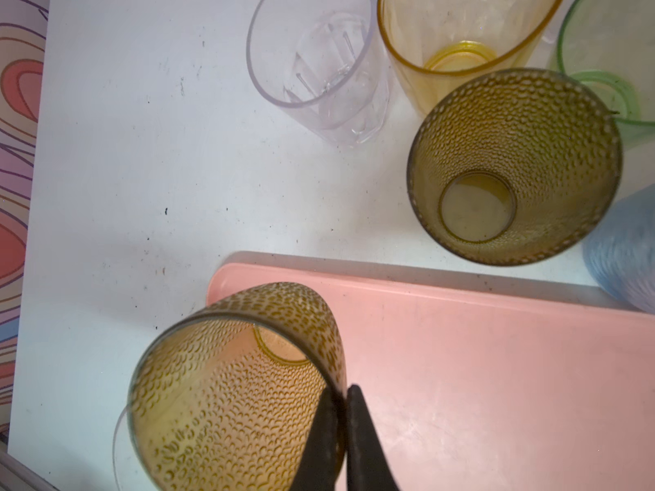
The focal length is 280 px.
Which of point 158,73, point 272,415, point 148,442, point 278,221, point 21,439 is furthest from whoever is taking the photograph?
point 21,439

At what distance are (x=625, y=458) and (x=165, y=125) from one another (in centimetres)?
48.8

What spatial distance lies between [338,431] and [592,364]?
193 millimetres

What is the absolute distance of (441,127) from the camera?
0.134 metres

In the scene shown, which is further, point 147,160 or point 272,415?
point 147,160

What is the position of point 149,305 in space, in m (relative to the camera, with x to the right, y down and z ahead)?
(-0.209, 0.066, 0.335)

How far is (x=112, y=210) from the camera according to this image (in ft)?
1.211

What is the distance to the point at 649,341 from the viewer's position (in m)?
0.157

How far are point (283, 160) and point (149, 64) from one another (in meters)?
0.240

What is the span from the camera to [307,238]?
0.256m

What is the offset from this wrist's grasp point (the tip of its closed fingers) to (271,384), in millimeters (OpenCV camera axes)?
(-34, 18, 51)

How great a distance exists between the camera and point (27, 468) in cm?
41.9

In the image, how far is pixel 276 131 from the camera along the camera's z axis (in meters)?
0.275

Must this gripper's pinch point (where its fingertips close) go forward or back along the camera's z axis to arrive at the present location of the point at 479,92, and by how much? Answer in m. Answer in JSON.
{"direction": "forward", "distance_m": 0.027}

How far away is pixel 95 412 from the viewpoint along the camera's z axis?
0.365 metres

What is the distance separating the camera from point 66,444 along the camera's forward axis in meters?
0.387

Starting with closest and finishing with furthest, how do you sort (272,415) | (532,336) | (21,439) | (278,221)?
1. (272,415)
2. (532,336)
3. (278,221)
4. (21,439)

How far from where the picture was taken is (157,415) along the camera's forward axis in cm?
10.8

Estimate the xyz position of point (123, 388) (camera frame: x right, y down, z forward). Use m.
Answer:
(-0.247, 0.163, 0.347)

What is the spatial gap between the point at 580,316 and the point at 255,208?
0.894 ft

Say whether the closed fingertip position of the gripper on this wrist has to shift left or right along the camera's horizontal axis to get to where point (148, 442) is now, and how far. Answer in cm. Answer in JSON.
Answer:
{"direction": "left", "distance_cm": 7.0}

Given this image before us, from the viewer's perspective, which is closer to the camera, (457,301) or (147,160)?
(457,301)

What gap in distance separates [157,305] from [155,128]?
0.199m

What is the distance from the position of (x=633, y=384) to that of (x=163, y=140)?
0.465 metres

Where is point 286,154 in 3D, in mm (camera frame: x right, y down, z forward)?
(-40, -82, 269)

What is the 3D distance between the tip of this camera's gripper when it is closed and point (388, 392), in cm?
14.4

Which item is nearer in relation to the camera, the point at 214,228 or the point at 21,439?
the point at 214,228
